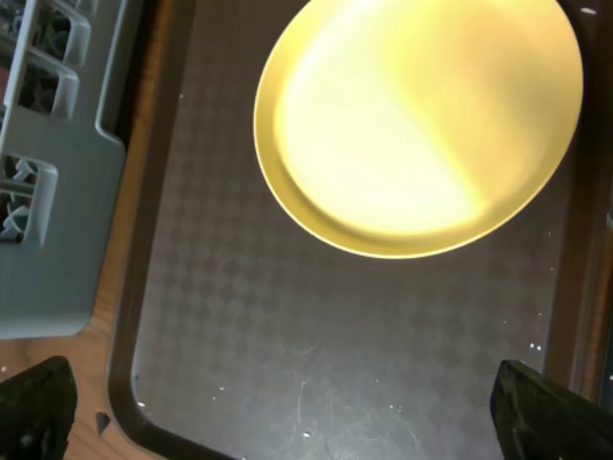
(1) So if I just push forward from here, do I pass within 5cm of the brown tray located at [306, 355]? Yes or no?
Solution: No.
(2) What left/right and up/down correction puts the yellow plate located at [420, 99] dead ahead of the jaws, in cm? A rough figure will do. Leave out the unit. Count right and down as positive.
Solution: [9, -4]
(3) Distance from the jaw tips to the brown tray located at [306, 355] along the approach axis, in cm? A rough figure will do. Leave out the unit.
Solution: 16
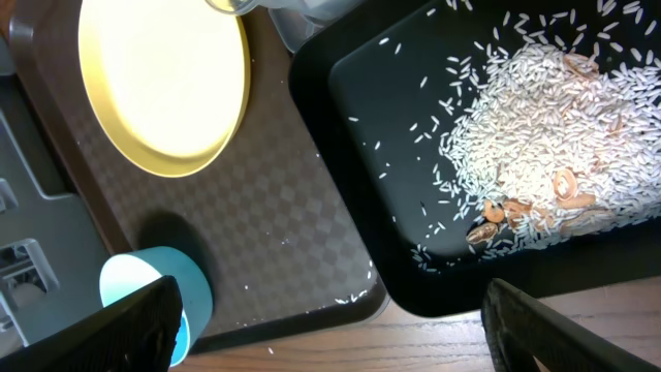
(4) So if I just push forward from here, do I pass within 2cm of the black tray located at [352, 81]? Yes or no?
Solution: No.
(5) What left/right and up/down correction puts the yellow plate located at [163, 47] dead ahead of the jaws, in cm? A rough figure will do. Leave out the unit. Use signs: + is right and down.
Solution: [-14, -6]
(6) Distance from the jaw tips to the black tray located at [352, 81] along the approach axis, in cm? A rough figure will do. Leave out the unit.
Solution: 17
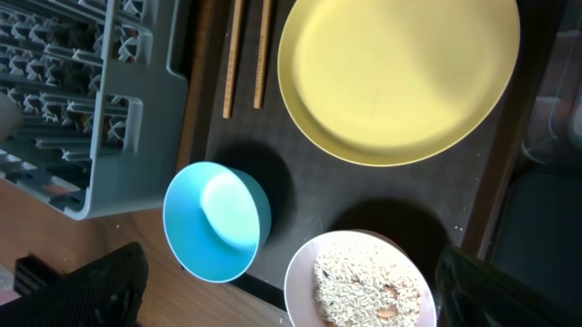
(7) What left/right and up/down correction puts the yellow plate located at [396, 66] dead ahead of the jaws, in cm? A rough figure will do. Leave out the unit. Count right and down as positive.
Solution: [9, -4]
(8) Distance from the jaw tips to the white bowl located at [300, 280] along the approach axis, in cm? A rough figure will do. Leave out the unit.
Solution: 14
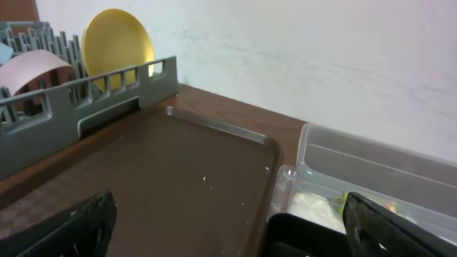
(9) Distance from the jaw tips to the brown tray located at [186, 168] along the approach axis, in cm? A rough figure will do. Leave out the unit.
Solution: 24
